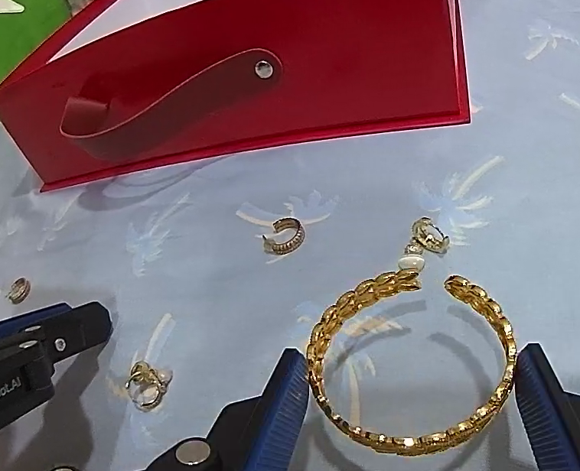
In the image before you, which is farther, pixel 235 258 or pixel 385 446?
pixel 235 258

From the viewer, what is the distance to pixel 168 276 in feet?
0.739

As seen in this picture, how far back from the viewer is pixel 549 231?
0.538 ft

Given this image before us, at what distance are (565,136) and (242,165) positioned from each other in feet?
0.563

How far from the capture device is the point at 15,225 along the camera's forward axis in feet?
1.100

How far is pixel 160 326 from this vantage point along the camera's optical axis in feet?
0.676

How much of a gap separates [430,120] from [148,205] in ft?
0.547

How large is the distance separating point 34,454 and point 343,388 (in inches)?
6.09

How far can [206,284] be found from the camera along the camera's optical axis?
21.3 cm

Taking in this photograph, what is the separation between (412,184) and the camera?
0.208 m

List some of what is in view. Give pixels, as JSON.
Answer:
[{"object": "gold bracelet", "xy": [411, 364]}]

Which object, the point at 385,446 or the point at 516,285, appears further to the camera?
the point at 516,285

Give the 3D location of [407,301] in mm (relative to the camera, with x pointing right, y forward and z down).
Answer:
(42, 168, 24)

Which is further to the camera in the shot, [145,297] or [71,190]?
[71,190]

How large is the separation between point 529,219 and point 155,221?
0.628 feet

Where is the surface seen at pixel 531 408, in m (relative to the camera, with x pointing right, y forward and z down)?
(0.053, 0.092, 0.040)

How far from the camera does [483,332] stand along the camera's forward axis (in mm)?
148

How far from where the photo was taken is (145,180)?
0.968 ft
